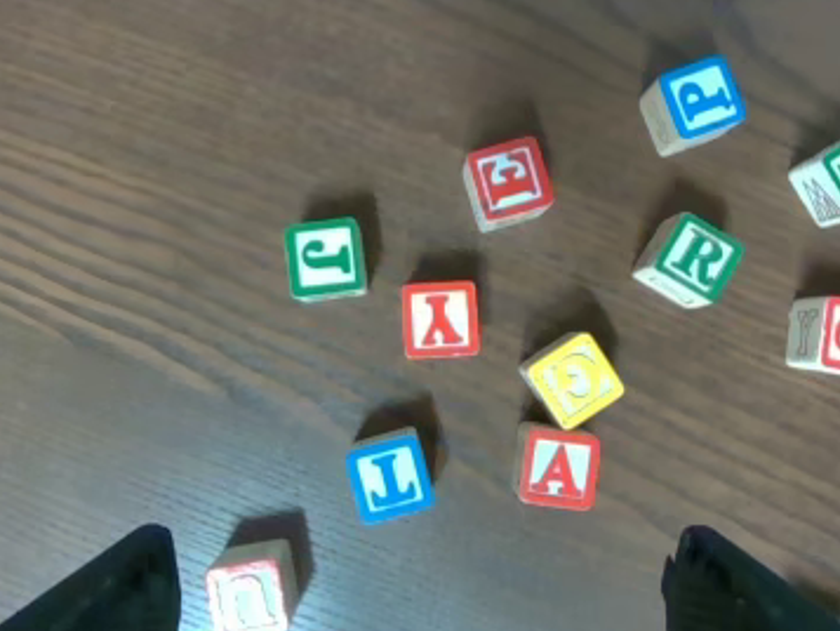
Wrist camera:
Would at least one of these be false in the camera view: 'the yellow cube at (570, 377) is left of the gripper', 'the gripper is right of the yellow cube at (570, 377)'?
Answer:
yes
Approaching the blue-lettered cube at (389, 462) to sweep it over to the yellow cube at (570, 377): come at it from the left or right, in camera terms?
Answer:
left
